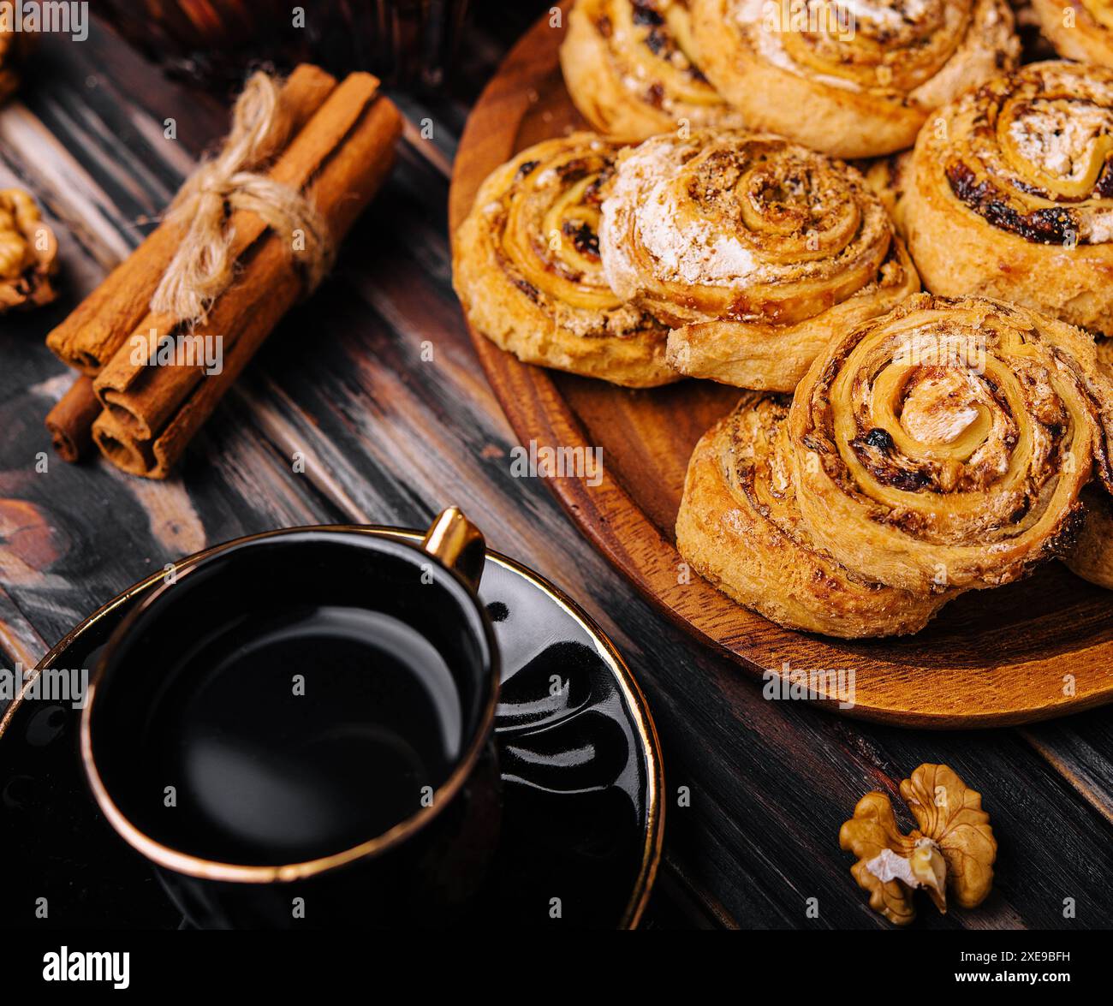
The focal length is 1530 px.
Prompt: Can you estimate how wide the cinnamon roll at [749, 252] actually is?
Response: 56 millimeters

Prompt: Can you estimate how wide the black coffee cup actually is?
Response: 63 millimeters

Prompt: Can you estimate how wide the walnut half at [925, 847] actually is?
Response: 25 millimeters

Prompt: Can you estimate how wide the bundle of cinnamon sticks actually is?
Response: 30 millimeters

Prompt: Can you estimate how wide the twine bow actually is?
Response: 32 millimeters

